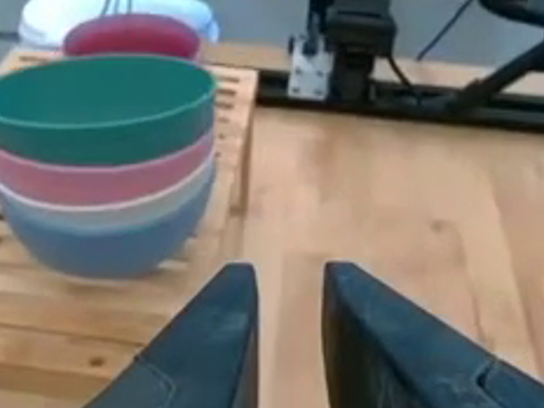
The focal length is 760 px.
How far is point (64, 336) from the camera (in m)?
0.474
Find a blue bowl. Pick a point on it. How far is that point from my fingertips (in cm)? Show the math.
Where the fingertips would meet: at (301, 295), depth ≈ 11.0 cm
Blue bowl: at (87, 252), depth ≈ 45.5 cm
Forward = object depth - fingertip depth = 45.5 - 11.0 = 34.5 cm
Right of the fingertips ≈ -9.6 cm
Down from the fingertips ≈ 3.5 cm
Total distance = √(forward² + right² + down²) = √(34.5² + (-9.6)² + 3.5²) = 36.0 cm
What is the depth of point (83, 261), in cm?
46.4
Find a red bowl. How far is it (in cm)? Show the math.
Pixel: (127, 34)
Edges: (69, 33), (200, 38)
Size in the image = √((200 - 69)² + (38 - 33)²) = 131 px
Actual size ≈ 11.7 cm
Distance from the camera = focal length × actual size / size in the image = 760 × 11.7 / 131 = 67.9 cm
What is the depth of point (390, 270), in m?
0.778
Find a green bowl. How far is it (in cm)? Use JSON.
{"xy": [92, 92], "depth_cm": 54.4}
